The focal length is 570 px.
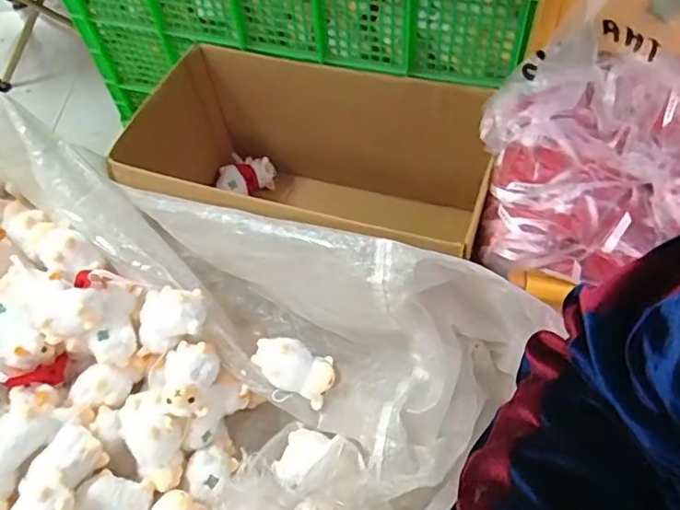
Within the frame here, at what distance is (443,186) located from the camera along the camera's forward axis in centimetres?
104.3

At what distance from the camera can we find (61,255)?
0.810m

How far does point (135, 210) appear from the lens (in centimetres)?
83.1

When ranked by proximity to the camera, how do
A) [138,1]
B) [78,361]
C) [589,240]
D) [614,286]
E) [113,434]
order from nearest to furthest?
[614,286], [589,240], [113,434], [78,361], [138,1]

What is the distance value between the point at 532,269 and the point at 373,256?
201 mm

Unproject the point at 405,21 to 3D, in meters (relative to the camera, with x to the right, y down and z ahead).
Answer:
(0.093, -0.331, 0.814)

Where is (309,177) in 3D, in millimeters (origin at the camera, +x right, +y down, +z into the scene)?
(-61, -153, 1128)

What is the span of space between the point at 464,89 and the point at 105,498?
2.389 feet

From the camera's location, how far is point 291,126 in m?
1.037

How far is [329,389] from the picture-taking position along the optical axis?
2.652 ft

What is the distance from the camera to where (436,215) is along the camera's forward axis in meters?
1.103

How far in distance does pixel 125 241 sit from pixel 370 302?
14.26 inches

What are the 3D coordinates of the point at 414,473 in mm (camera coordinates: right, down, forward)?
(87, 257, 672)

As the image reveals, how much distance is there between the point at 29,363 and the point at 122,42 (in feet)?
1.934

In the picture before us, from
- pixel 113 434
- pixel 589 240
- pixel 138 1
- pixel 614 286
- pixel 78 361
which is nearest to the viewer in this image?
pixel 614 286

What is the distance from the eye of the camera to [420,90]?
0.878 m

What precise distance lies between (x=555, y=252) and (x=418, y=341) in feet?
0.647

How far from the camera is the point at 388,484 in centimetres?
66.5

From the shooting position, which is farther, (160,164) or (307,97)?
(307,97)

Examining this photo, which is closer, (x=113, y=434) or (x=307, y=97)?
(x=113, y=434)

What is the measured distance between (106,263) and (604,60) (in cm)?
73.0

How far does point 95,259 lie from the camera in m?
0.831

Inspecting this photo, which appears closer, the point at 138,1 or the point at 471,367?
the point at 471,367
